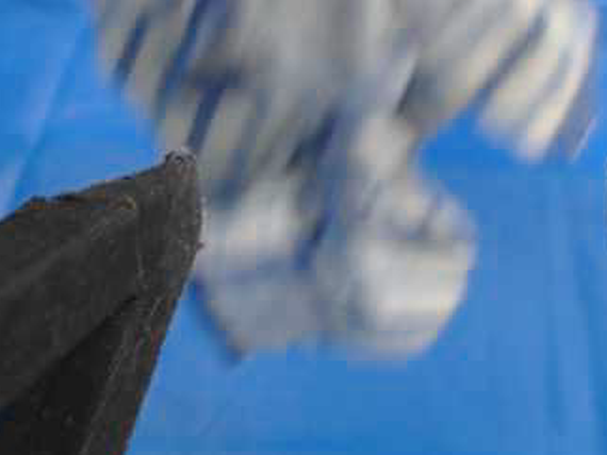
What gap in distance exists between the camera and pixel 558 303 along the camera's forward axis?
51.7 centimetres

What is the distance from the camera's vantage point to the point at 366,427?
1.531ft

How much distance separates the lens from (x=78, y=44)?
67.6 cm

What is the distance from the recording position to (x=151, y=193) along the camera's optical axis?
14.4 centimetres

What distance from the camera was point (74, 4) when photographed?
70.9 centimetres

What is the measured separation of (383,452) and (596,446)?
8.2cm

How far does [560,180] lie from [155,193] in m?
0.461

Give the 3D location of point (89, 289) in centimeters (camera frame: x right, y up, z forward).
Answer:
(-2.2, -0.6, 12.5)

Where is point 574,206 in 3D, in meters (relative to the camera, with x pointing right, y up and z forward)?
(0.129, 0.010, 0.567)

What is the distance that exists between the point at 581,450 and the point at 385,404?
7.7 cm

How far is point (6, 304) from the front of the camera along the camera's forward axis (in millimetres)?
106

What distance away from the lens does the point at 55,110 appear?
2.064 ft

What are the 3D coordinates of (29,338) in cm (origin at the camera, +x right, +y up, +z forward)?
(-2.4, -1.0, 11.0)

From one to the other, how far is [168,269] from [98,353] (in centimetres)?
1.7

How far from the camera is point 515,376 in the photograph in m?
0.485

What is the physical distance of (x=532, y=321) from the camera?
0.509 m

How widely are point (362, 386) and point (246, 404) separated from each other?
4.7 centimetres
